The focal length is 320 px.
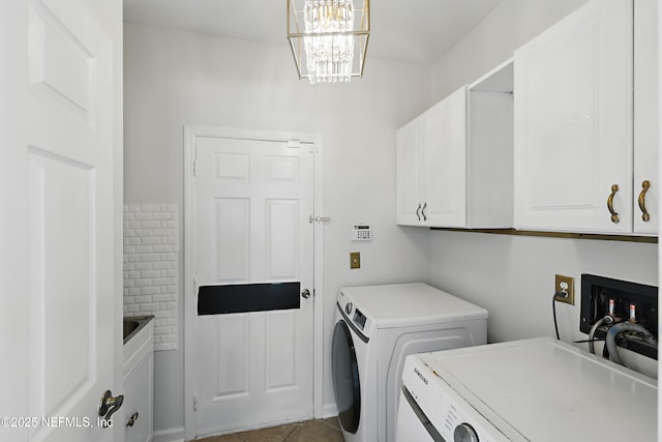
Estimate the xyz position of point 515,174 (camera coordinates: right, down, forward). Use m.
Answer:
(0.75, -0.19, 1.28)

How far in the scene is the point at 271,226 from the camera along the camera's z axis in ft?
7.18

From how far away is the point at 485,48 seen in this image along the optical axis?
1927 mm

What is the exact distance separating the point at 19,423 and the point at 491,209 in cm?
177

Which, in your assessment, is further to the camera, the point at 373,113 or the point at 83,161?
the point at 373,113

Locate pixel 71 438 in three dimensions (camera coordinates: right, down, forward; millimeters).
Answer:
(-612, 513, 748)

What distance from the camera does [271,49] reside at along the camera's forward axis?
2.19 metres

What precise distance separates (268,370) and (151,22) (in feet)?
7.77

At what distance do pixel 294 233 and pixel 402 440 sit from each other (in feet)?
4.53

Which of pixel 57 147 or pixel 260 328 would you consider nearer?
pixel 57 147

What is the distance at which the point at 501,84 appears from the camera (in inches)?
59.9

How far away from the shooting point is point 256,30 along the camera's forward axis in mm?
2047

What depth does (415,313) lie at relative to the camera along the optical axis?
1684 mm

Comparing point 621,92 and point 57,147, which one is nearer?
point 57,147

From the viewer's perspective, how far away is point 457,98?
162cm

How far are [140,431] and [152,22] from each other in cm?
238

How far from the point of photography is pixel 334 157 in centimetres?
231

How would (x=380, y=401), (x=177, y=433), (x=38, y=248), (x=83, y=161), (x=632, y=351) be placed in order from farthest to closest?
1. (x=177, y=433)
2. (x=380, y=401)
3. (x=632, y=351)
4. (x=83, y=161)
5. (x=38, y=248)

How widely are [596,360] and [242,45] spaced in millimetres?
2525

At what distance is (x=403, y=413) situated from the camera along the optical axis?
1.20 m

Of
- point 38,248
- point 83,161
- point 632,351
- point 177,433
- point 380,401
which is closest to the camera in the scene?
point 38,248

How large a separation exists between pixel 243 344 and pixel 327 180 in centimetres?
127

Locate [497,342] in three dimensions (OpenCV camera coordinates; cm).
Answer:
(95, 69, 181)
